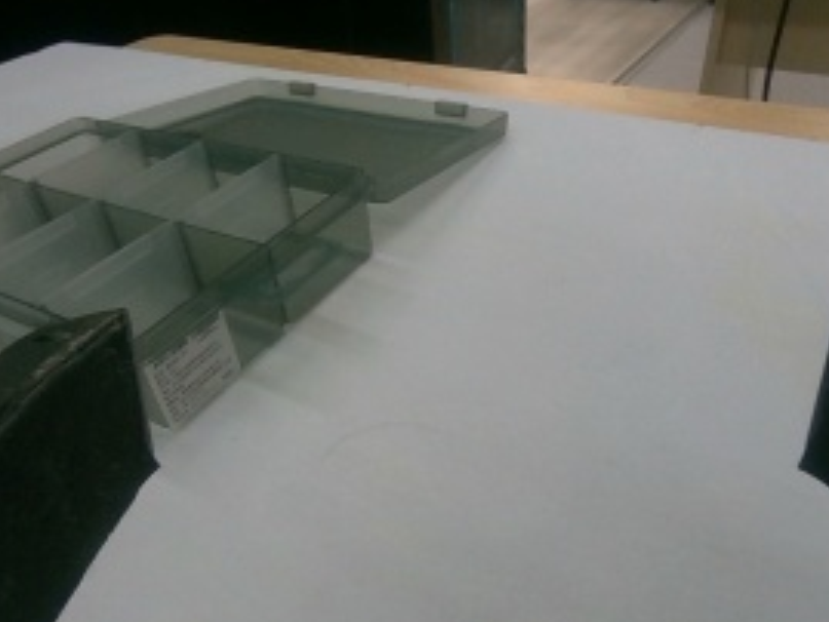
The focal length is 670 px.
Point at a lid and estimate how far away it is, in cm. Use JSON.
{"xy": [396, 137], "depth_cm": 40.8}
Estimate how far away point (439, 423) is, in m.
0.229
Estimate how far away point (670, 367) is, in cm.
23.9
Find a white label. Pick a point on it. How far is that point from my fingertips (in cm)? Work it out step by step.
Where the fingertips would meet: at (483, 386), depth ≈ 11.2 cm
White label: at (192, 371), depth ≈ 23.1 cm
Ahead = object depth - fingertip depth = 23.1 - 11.2 = 11.9 cm
Right of the fingertips ≈ -9.1 cm
Down from the fingertips ≈ 0.2 cm
Distance = √(ahead² + right² + down²) = √(11.9² + (-9.1)² + 0.2²) = 15.0 cm
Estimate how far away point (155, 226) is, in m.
0.273
